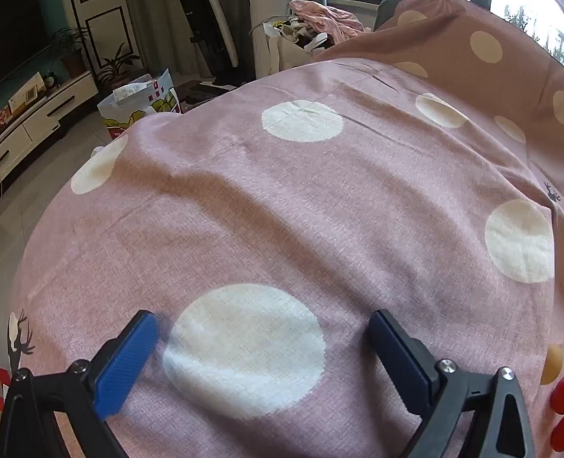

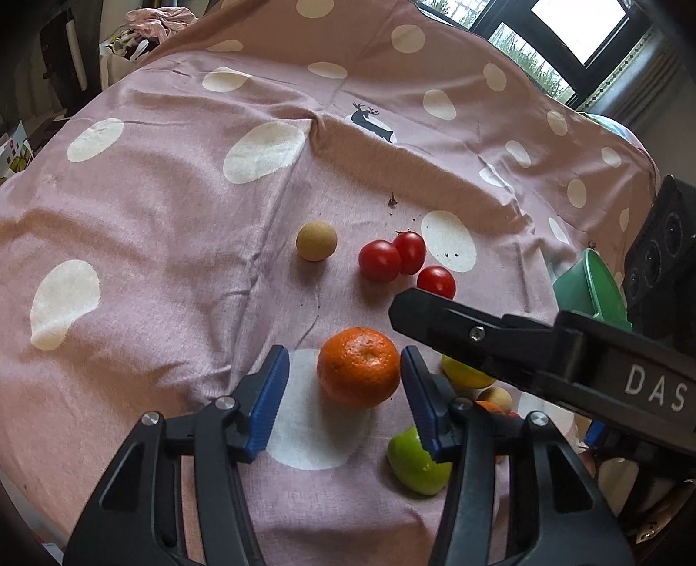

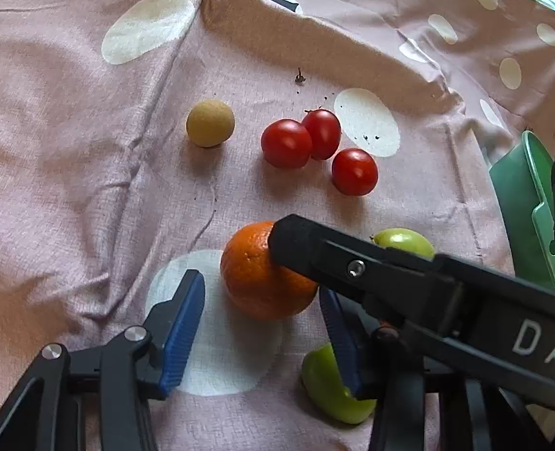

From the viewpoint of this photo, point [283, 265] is 4.0 in away.
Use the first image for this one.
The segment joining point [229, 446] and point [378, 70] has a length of 16.3 in.
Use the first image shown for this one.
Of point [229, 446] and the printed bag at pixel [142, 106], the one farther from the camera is the printed bag at pixel [142, 106].
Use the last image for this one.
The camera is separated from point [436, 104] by 9.9 in.
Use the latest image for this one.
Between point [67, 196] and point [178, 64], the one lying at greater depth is point [178, 64].
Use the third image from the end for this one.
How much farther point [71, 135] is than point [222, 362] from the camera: 40.2 in.
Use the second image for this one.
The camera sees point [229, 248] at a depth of 5.0 in.
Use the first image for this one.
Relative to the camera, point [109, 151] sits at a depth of 6.9 in.
